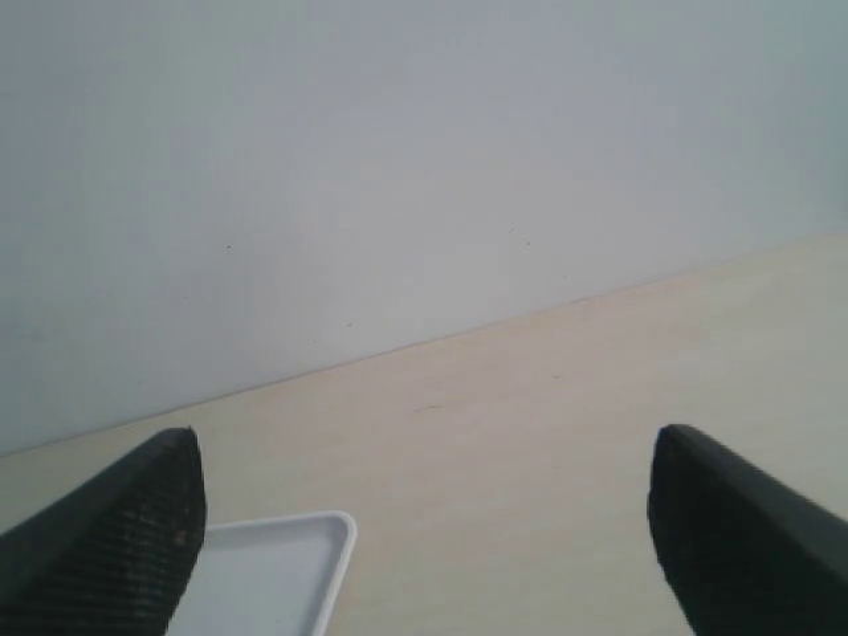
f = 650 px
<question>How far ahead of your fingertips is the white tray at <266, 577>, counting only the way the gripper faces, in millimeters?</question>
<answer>254 mm more.</answer>
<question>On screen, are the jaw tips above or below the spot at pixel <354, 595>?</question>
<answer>The jaw tips appear above the spot at pixel <354, 595> in the image.</answer>
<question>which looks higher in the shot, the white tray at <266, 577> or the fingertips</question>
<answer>In the shot, the fingertips appear higher than the white tray at <266, 577>.</answer>
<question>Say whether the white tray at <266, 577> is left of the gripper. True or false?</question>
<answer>True.</answer>
